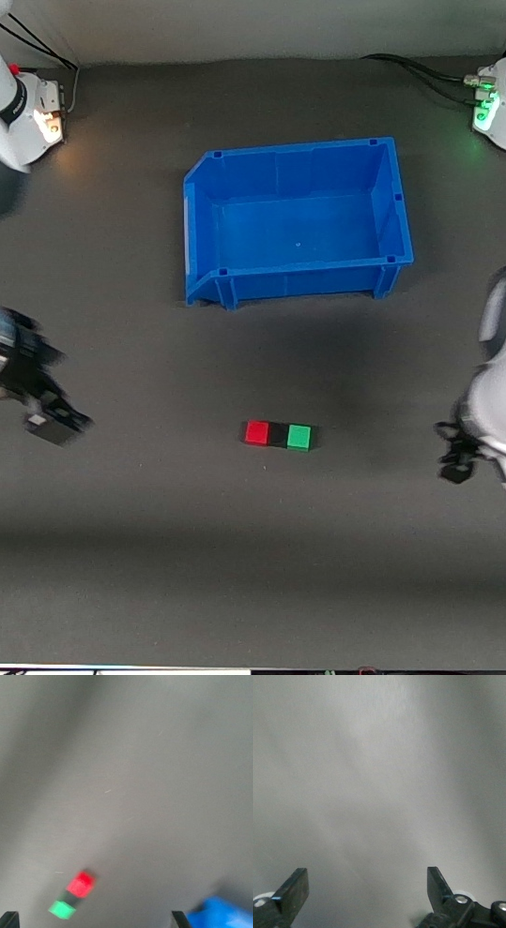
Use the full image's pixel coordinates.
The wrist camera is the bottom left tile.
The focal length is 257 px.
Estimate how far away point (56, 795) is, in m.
0.51
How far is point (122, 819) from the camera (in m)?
0.52
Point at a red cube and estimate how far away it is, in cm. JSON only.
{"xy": [81, 882], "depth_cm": 53.5}
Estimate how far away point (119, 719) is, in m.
0.46
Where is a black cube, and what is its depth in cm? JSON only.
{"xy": [72, 897], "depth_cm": 56.2}
